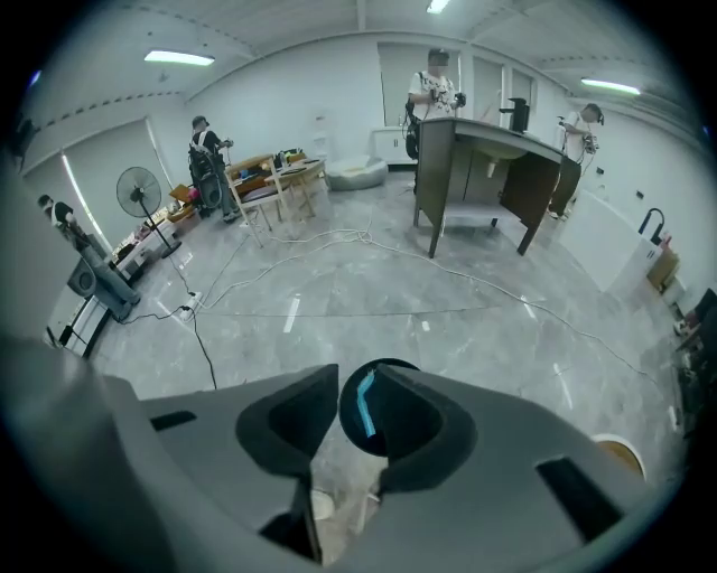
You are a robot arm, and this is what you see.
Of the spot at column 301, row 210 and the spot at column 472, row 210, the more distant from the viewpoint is the spot at column 301, row 210.
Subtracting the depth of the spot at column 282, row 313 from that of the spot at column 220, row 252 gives five hundred eighty-two millimetres.
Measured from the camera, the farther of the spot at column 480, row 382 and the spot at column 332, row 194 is the spot at column 332, row 194.
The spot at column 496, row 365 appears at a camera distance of five hundred fourteen millimetres.
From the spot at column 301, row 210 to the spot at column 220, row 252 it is nine hundred seventy-two millimetres.
